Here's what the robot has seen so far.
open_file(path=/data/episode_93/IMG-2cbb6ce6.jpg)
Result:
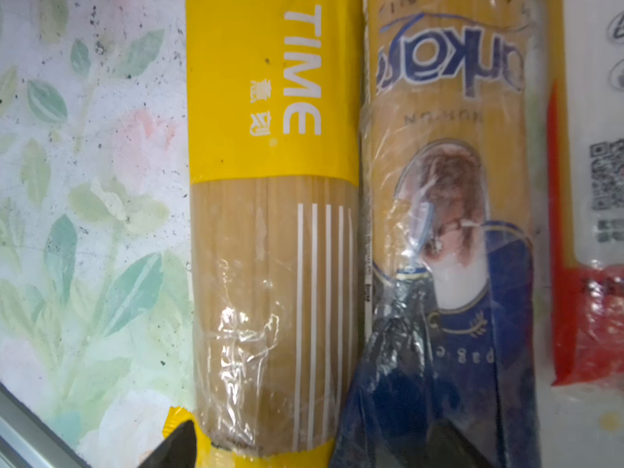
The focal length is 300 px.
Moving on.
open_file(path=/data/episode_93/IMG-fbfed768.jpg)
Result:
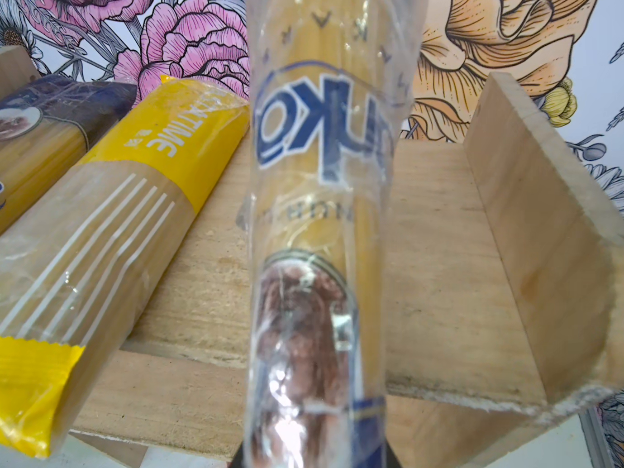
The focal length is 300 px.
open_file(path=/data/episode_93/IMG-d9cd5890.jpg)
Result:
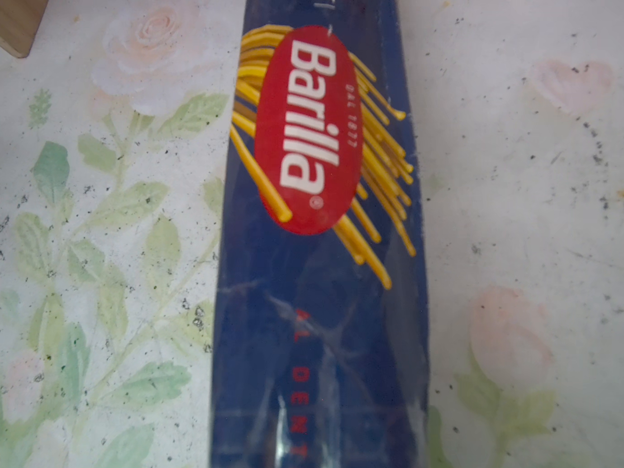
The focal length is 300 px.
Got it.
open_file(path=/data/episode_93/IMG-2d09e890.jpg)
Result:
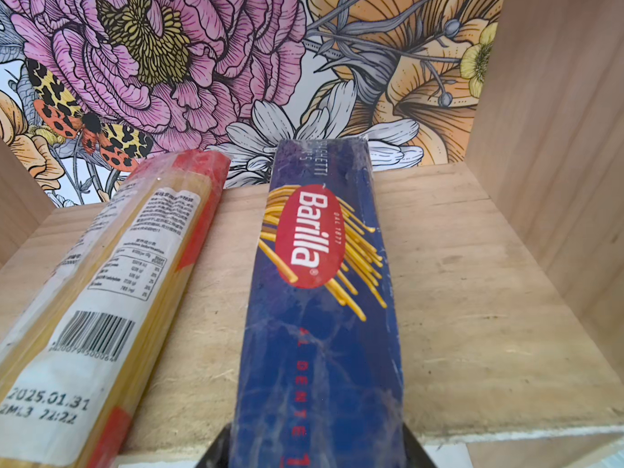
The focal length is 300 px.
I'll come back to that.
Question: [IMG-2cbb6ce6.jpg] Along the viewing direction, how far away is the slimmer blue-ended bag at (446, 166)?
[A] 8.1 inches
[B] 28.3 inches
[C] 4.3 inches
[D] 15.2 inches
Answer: [C]

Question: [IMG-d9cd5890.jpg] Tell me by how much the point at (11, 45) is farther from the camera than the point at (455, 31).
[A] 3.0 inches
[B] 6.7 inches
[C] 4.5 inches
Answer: [A]

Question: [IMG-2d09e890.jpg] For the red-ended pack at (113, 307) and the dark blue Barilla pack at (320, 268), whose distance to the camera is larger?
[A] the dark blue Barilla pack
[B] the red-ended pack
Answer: [B]

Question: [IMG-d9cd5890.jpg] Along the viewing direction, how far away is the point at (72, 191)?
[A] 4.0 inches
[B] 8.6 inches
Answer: [B]

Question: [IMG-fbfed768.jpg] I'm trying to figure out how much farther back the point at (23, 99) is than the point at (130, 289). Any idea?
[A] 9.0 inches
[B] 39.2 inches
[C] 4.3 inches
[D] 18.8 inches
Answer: [C]

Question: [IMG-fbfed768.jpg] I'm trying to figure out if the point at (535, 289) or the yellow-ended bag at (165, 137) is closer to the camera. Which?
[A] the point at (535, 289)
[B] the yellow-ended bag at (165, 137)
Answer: [A]

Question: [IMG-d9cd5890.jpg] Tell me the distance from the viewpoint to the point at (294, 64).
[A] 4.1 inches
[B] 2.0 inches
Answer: [A]

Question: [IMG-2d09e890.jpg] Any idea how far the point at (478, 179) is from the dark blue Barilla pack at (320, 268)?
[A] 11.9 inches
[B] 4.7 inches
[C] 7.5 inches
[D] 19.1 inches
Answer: [C]

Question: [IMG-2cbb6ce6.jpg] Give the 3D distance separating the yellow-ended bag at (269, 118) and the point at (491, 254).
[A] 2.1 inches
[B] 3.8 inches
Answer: [B]

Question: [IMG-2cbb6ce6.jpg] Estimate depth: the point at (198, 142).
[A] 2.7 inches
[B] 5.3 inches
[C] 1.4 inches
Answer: [B]

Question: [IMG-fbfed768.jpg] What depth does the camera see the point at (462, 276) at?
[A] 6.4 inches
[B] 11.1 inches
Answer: [A]

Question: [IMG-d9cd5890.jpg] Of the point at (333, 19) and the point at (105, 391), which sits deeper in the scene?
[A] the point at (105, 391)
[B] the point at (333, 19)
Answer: [A]

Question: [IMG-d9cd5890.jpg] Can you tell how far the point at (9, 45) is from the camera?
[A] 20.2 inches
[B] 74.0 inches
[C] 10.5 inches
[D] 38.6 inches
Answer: [C]

